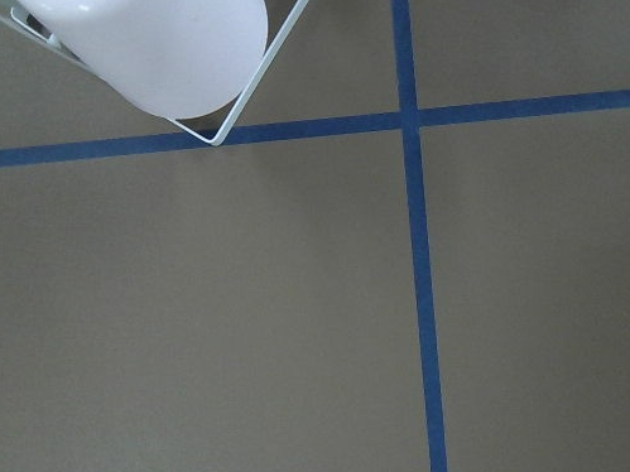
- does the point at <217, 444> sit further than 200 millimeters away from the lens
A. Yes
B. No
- A
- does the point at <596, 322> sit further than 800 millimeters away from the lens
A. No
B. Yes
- A
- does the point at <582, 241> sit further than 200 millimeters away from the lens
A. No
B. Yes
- B
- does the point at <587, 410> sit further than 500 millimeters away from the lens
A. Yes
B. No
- B
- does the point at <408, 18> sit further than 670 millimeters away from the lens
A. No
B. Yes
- A
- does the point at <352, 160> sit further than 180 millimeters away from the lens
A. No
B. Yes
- B
